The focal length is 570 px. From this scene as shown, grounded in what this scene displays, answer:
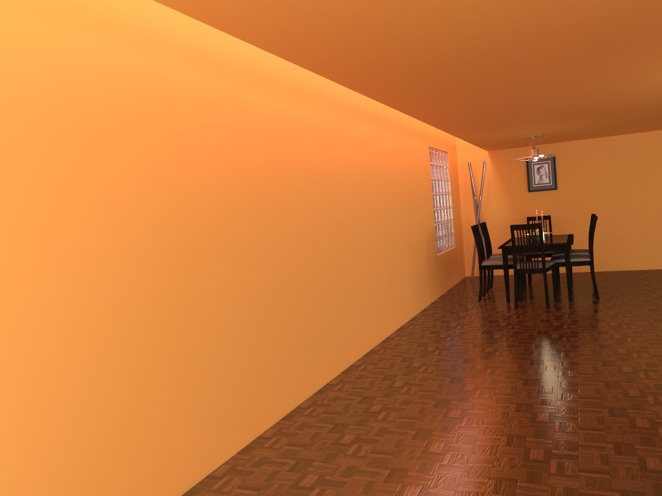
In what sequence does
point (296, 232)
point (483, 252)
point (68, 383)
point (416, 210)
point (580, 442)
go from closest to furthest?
point (68, 383) → point (580, 442) → point (296, 232) → point (416, 210) → point (483, 252)

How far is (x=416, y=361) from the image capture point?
3.92 meters

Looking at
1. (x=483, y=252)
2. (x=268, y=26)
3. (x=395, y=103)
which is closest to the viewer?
(x=268, y=26)

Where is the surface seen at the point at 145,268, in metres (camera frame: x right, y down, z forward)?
(-0.70, 0.08, 2.16)

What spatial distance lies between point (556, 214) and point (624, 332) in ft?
12.0

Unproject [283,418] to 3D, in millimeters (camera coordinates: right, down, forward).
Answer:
(-251, 905, 3034)

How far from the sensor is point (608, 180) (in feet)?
23.9

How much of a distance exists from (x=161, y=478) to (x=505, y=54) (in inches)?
91.5

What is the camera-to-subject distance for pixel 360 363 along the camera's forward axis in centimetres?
400

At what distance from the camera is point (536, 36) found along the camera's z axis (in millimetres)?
2380

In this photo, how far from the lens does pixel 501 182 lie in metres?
7.81

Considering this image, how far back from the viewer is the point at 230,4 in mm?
1734

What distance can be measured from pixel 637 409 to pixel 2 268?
2726 mm

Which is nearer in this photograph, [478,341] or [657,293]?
[478,341]

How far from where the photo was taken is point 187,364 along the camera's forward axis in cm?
235

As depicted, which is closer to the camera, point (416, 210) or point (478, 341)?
point (478, 341)

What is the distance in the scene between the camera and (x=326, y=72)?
2660 mm

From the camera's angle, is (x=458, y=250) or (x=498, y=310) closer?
(x=498, y=310)

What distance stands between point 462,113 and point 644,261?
14.2 ft

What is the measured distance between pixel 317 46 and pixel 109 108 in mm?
818

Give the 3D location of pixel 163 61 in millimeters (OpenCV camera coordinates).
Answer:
(-680, -756, 2322)

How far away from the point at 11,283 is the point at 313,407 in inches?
74.8

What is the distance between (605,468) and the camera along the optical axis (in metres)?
2.18
